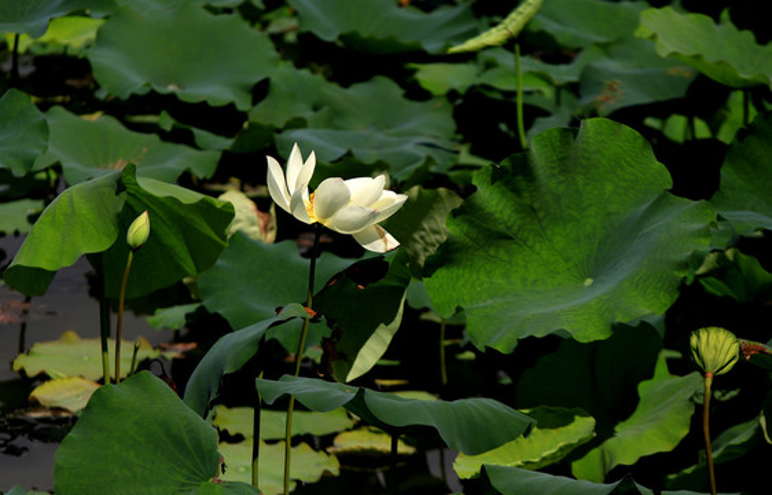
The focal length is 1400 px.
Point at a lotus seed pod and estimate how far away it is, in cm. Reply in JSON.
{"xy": [714, 349], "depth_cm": 189.1}
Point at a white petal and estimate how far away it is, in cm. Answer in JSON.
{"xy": [278, 184], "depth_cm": 209.0}
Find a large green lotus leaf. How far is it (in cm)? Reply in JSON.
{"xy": [566, 239], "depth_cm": 240.3}
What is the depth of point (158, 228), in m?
2.40
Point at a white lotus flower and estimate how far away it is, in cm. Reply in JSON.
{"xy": [335, 201], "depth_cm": 204.4}
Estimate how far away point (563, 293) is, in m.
2.31
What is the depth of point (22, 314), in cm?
292.5
